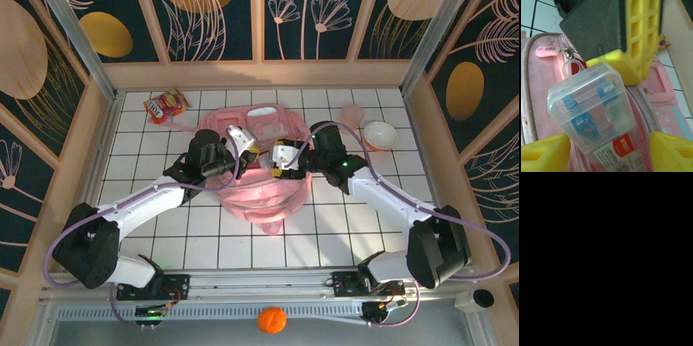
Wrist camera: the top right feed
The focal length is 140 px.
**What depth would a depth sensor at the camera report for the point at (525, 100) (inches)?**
4.7 inches

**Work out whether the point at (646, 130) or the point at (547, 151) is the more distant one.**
the point at (646, 130)

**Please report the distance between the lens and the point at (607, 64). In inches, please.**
3.2 inches

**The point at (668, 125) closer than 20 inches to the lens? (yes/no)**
yes

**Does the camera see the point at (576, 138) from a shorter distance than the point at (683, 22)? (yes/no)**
yes

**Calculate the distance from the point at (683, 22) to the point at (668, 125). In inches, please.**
19.5 inches

